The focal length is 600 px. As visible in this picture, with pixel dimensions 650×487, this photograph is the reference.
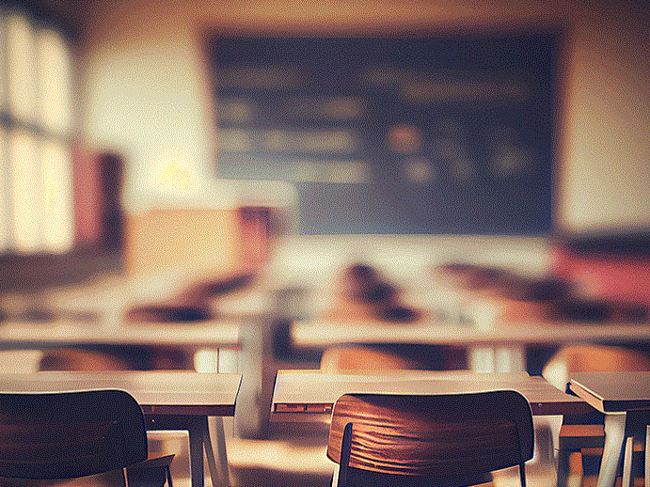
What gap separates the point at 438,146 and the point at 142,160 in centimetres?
331

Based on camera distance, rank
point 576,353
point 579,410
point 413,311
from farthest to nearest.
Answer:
point 413,311
point 576,353
point 579,410

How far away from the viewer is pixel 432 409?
3.63ft

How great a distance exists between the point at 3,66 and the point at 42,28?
3.00ft

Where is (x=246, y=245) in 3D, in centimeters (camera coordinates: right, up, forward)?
(-59, -2, 454)

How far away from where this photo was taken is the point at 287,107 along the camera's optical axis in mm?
6558

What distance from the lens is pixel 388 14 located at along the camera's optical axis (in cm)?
666

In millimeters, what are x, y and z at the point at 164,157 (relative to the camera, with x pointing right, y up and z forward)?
(-1804, 965, 6737)

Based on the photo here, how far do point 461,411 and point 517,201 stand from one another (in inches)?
226

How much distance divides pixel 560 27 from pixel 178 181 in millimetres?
4424

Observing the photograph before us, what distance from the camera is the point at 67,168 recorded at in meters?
6.57

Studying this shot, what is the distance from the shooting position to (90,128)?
680 centimetres

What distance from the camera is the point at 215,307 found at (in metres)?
2.72

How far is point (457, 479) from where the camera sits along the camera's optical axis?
123 centimetres

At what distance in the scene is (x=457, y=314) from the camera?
3.29 metres

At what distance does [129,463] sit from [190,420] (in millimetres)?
211

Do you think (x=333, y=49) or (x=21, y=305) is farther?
(x=333, y=49)

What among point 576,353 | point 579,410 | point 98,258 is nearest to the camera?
point 579,410

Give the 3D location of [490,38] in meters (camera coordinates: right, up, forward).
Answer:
(1.81, 2.24, 6.56)

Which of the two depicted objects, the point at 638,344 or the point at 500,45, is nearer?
the point at 638,344

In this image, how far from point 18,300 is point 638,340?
170 inches

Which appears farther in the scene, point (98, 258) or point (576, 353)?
point (98, 258)

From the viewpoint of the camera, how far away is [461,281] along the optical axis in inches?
210
